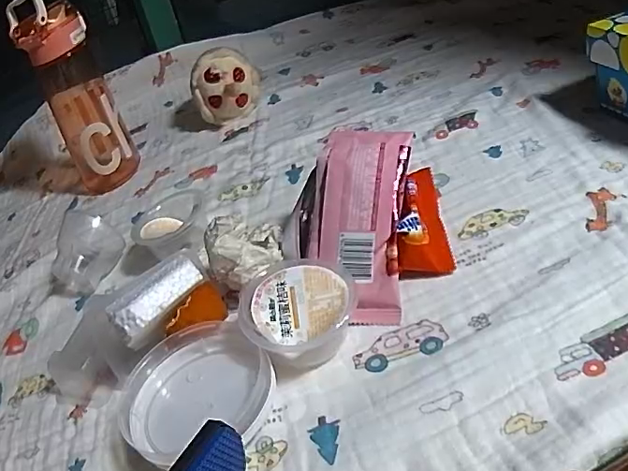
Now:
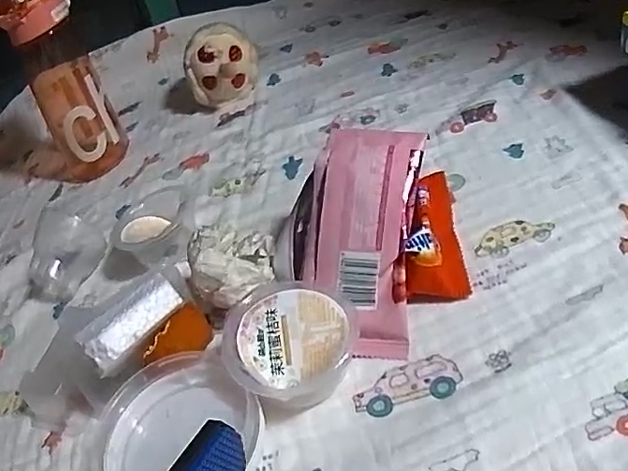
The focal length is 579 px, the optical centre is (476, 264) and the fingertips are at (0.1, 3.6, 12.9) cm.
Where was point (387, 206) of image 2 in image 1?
[380, 193]
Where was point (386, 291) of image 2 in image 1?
[380, 266]
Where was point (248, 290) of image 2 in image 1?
[259, 270]
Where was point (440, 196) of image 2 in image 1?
[427, 188]
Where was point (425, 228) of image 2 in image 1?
[413, 213]
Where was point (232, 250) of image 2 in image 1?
[245, 237]
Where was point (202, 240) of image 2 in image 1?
[218, 227]
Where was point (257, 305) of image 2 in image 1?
[269, 279]
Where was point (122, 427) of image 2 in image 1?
[146, 391]
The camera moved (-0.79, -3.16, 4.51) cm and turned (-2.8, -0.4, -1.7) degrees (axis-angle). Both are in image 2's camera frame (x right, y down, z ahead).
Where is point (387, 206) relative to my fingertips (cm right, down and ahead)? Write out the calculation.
In image 1: (380, 193)
Lens distortion: small
Corrected for the turn = (380, 193) rotated by (2.8, 0.4, 1.7) degrees = (386, 161)
Parallax in y = 161 - 206 = -45 px
Pixels from centre = 161 - 264 = -103 px
Depth = (focal length × move down - pixels from centre × move ahead) / parallax = (579 × (-3.16) - (-103) × 4.51) / (-45) = (-1829.64 - (-464.53)) / (-45) = -1365.11 / (-45) = 30.3 cm
Right of the camera = (x - centre x) × depth / focal length = (387 - 476) × 30.3 / 579 = -4.7 cm
Down from the camera = (y - centre y) × depth / focal length = (206 - 264) × 30.3 / 579 = -3.0 cm
Offset = (right, down, depth) - fingertips = (-4.7, -3.0, 30.3) - (0.1, 3.6, 12.9) = (-4.8, -6.6, 17.4) cm
Is that point where the fingertips would close? no
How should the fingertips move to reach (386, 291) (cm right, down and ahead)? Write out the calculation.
In image 1: (380, 266)
Lens distortion: small
Corrected for the turn = (380, 266) rotated by (2.8, 0.4, 1.7) degrees = (384, 235)
Parallax in y = 235 - 291 = -56 px
Pixels from centre = 235 - 264 = -29 px
Depth = (focal length × move down - pixels from centre × move ahead) / parallax = (579 × (-3.16) - (-29) × 4.51) / (-56) = (-1829.64 - (-130.79)) / (-56) = -1698.85 / (-56) = 30.3 cm
Right of the camera = (x - centre x) × depth / focal length = (386 - 476) × 30.3 / 579 = -4.7 cm
Down from the camera = (y - centre y) × depth / focal length = (291 - 264) × 30.3 / 579 = 1.4 cm
Offset = (right, down, depth) - fingertips = (-4.7, 1.4, 30.3) - (0.1, 3.6, 12.9) = (-4.8, -2.2, 17.4) cm
Is that point where the fingertips would close? no
